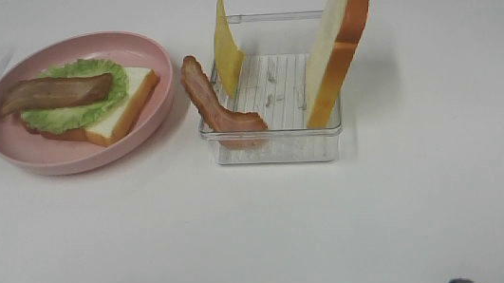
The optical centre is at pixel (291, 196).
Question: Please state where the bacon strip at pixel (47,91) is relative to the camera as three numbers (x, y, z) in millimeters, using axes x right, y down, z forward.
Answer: (-259, -110, 509)

